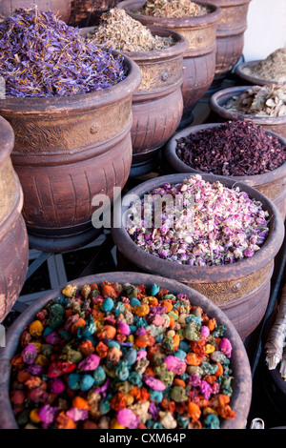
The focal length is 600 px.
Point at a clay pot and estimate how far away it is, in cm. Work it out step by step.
Location: (155, 101)
Opposite edges: (142, 173), (169, 30)
Span in the image = √((169 - 142)² + (173 - 30)²) = 146 px
Actual span ≈ 36.0 cm
Depth = focal length × actual span / span in the image = 600 × 36.0 / 146 = 147.9 cm
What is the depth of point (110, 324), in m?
0.983
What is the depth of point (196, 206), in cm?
124.9
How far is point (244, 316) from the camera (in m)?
1.224
